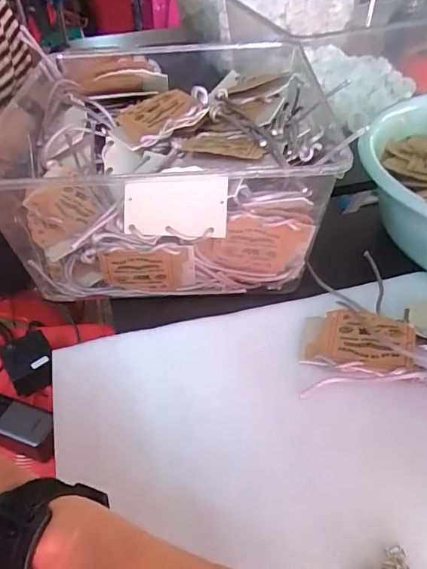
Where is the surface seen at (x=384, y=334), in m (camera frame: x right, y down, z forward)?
(0.137, 0.041, 0.379)

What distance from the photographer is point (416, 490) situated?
0.967 ft

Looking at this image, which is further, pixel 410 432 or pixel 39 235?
pixel 39 235

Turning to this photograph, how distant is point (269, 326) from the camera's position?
1.319ft

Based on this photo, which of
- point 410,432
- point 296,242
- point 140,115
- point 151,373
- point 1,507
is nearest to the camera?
point 1,507

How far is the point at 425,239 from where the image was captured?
0.43 metres

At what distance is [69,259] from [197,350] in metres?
0.17

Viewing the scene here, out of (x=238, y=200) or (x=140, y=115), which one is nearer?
(x=238, y=200)

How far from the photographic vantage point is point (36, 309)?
0.94 meters

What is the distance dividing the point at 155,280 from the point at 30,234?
130mm

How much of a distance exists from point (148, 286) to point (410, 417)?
24.7 cm

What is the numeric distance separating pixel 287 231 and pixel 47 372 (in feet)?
1.51

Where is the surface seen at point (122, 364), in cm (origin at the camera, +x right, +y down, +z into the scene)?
(-7.6, 6.7, 38.3)

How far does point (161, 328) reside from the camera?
410mm

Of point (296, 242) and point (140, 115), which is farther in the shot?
point (140, 115)

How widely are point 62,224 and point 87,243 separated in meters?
0.03

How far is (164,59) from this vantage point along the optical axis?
600mm

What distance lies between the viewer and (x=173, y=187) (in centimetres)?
37.8

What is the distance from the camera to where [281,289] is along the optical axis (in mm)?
452

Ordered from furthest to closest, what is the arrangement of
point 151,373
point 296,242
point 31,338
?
point 31,338 > point 296,242 > point 151,373

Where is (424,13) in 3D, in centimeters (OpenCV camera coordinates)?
(40.4, -52.1, 93.2)

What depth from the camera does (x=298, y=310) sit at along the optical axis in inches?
16.50

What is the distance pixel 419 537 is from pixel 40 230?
0.39m
